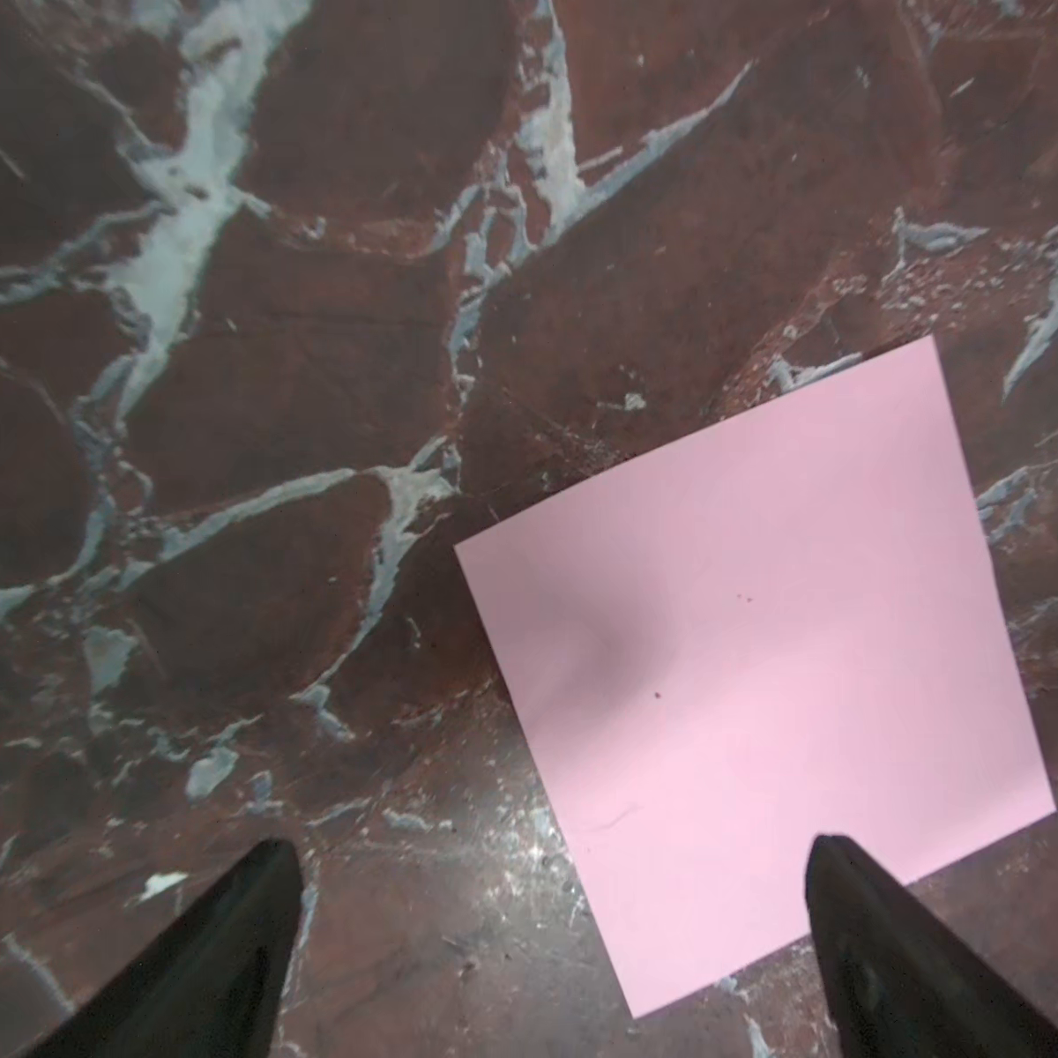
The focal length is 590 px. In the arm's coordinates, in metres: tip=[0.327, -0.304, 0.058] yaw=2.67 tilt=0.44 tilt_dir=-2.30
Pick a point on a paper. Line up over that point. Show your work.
Paper: at (743, 619)
Spot straight below the gripper: (530, 748)
Error right in the picture ≈ 0.051 m
Error up in the picture ≈ 0.027 m
Picture right, in the arm's axes = (cos(yaw), sin(yaw)) = (cos(2.67), sin(2.67)) = (-0.891, 0.454)
Picture up, in the arm's axes = (-sin(yaw), cos(yaw)) = (-0.454, -0.891)
Move = error right * picture right + error up * picture up = 0.051 * (-0.891, 0.454) + 0.027 * (-0.454, -0.891) = (-0.058, -0.001) m
New position = tip + move = (0.327, -0.304) + (-0.058, -0.001) = (0.269, -0.305) m
Distance to move = sqrt((-0.058)^2 + (-0.001)^2) = 0.058 m
Lined up to begin with (within 0.02 m)? 0.058 >= 0.02, so no
